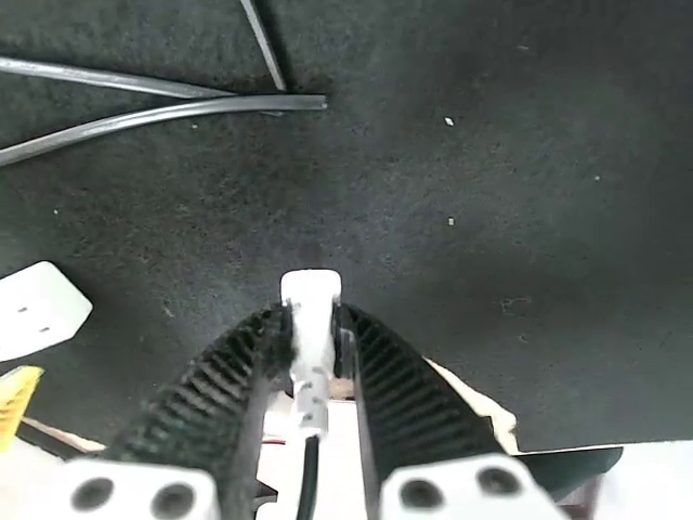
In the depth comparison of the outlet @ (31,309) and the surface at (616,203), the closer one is the surface at (616,203).
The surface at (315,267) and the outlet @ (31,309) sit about 4.5 inches from each other.
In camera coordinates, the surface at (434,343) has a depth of 8.5 inches.
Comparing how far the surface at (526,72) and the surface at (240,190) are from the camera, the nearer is the surface at (526,72).
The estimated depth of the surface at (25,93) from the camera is 6.3 inches.
